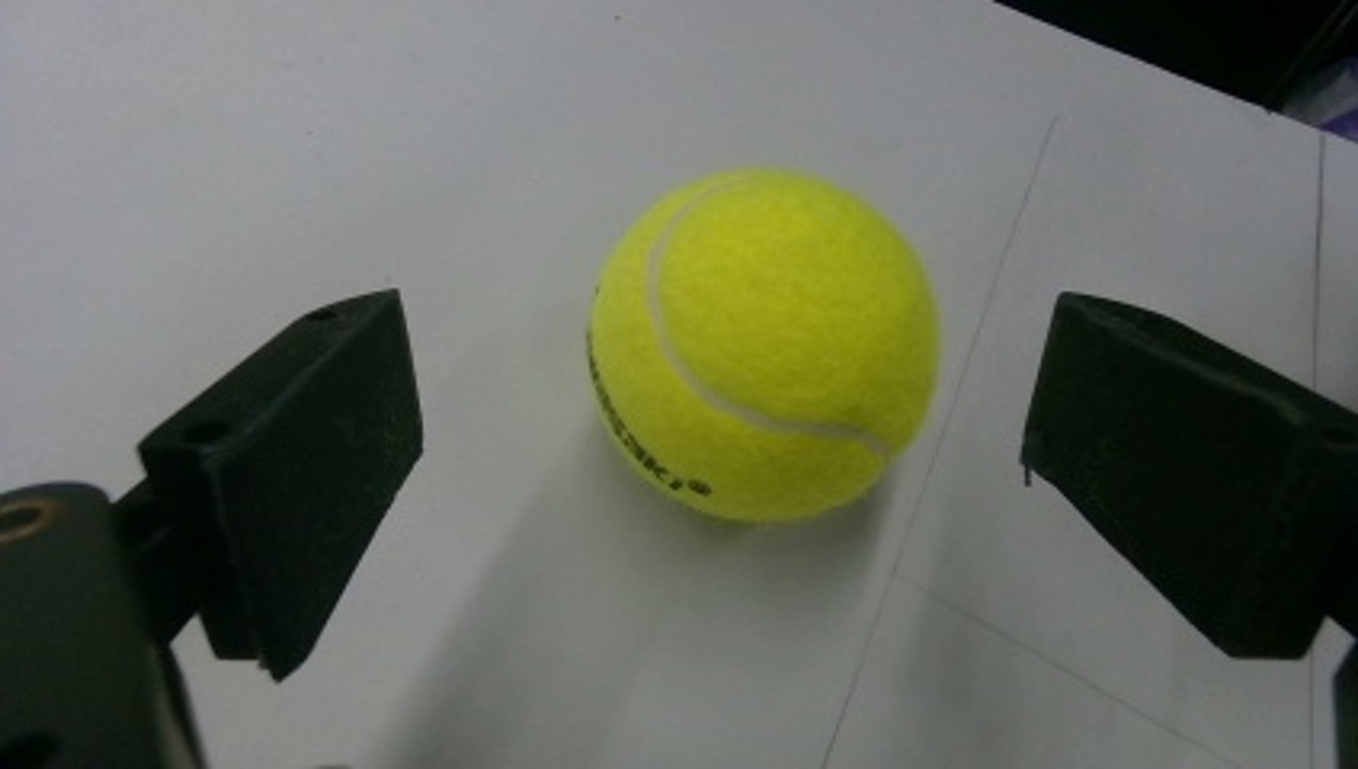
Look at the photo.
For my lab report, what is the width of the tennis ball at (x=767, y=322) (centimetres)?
5.9 centimetres.
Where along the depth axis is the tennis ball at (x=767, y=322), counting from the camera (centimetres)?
10.5 centimetres.
